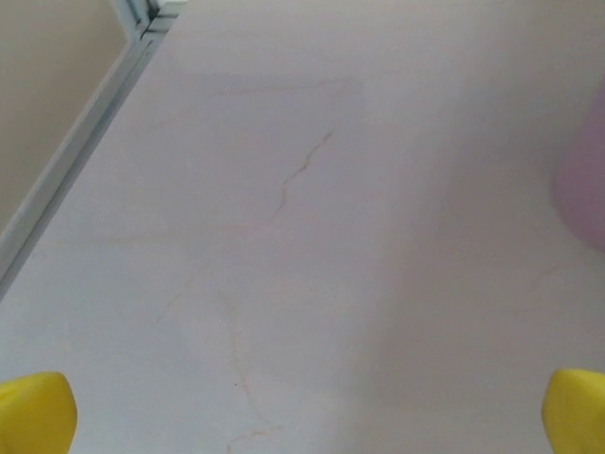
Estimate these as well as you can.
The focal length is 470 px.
Could you estimate how far point column 287, row 243 is from the camera?
A: 0.33 metres
B: 0.66 metres
C: 0.47 metres
Answer:
A: 0.33 metres
depth from camera for point column 404, row 389
A: 0.19 metres
B: 0.27 metres
Answer:
B: 0.27 metres
how far away is point column 81, row 360 from point column 404, row 389
A: 0.36 metres
B: 0.20 metres
C: 0.64 metres
D: 1.14 metres
Answer:
B: 0.20 metres
What's the straight distance from point column 251, row 14 over to point column 106, row 143?
A: 0.41 metres
B: 0.22 metres
C: 1.48 metres
D: 0.78 metres
Answer:
B: 0.22 metres
How far does point column 267, row 185 lie from the point of view of this shot?
A: 0.36 metres
B: 0.75 metres
C: 0.52 metres
Answer:
A: 0.36 metres
dist point column 267, row 185 to point column 416, row 29?
A: 0.50 metres
B: 0.23 metres
Answer:
B: 0.23 metres
the camera and point column 416, row 29 more than 0.8 metres apart?
A: No
B: Yes
Answer:
A: No
